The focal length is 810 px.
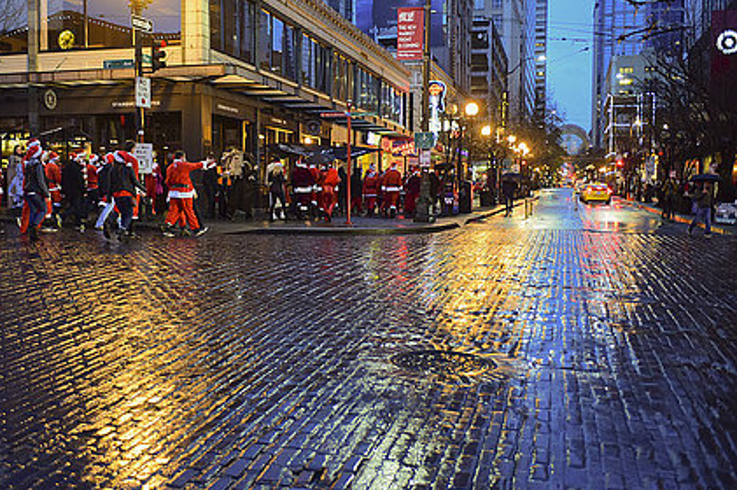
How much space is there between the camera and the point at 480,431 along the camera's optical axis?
4.61m

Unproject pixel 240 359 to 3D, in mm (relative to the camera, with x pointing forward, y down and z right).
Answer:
(6266, 889, -992)

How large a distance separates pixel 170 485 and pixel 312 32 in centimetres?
3547

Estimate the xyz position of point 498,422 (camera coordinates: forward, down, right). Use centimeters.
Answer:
(477, 103, 75)

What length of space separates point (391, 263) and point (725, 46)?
3038 cm

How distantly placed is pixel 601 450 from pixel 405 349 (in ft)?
8.51

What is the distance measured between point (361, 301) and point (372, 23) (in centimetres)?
6479

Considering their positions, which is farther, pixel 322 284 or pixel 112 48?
pixel 112 48

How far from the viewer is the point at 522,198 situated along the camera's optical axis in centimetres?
6561

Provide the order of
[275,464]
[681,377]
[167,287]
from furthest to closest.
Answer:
1. [167,287]
2. [681,377]
3. [275,464]

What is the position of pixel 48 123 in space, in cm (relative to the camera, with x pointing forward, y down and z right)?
(2785, -424, -1116)

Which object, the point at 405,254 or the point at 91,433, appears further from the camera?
the point at 405,254

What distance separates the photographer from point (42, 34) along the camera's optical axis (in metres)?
27.7

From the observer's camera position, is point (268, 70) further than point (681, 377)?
Yes

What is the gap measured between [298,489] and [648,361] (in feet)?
12.2

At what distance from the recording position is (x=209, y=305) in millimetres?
8742

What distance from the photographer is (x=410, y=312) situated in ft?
28.2

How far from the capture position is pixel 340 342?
23.0 ft

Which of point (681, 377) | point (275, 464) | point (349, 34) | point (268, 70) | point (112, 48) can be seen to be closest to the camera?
point (275, 464)

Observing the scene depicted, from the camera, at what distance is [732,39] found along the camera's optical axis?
3819 centimetres

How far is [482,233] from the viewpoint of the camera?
22473 mm

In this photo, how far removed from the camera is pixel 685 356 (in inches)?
263

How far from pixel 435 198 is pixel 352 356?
24.5 meters
